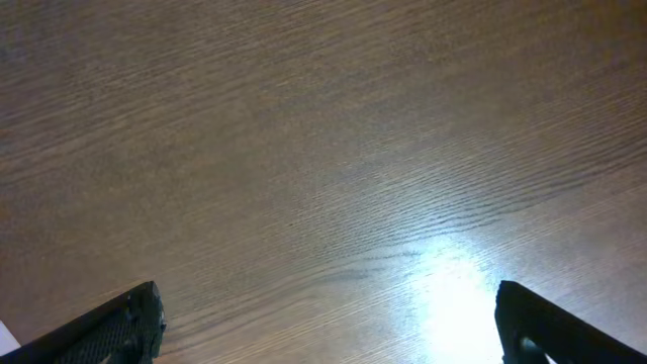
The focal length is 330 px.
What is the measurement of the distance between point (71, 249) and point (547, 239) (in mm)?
394

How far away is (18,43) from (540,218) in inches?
16.48

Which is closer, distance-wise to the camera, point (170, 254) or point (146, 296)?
point (146, 296)

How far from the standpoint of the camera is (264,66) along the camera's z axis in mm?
235

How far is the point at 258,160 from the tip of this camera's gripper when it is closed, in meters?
0.166

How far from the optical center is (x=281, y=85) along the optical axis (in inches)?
9.41

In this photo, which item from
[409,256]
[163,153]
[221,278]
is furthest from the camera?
[409,256]

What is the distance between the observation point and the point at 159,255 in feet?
0.814

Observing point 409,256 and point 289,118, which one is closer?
point 289,118

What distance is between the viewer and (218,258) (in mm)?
255

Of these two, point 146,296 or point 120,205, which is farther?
point 120,205

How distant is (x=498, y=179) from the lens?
0.911ft

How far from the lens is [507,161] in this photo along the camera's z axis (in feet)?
0.906

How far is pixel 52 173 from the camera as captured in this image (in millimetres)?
227

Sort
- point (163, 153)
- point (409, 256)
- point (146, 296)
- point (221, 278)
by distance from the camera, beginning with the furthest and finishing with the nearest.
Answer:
point (409, 256) > point (221, 278) > point (163, 153) > point (146, 296)

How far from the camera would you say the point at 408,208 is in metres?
0.271

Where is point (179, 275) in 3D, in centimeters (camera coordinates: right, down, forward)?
(-10.9, 7.4, 25.3)

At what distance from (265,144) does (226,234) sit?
76mm

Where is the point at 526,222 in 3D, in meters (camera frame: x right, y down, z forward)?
(0.183, 0.038, 0.290)

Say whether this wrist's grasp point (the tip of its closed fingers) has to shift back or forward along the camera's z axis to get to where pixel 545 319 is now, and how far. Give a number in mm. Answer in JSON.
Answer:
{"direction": "back", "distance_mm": 25}

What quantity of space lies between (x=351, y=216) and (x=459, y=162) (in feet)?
0.329

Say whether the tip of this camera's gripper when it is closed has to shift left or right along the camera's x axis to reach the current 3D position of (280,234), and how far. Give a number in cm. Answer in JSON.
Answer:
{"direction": "left", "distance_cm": 3.1}

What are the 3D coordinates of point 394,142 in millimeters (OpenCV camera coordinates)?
(59, -31, 259)

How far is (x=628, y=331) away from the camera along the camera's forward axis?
1.080ft

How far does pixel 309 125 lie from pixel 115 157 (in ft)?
0.461

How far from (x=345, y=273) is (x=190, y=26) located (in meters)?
0.219

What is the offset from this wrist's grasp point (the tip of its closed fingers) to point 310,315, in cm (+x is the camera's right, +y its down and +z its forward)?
(-0.8, 7.9, 18.1)
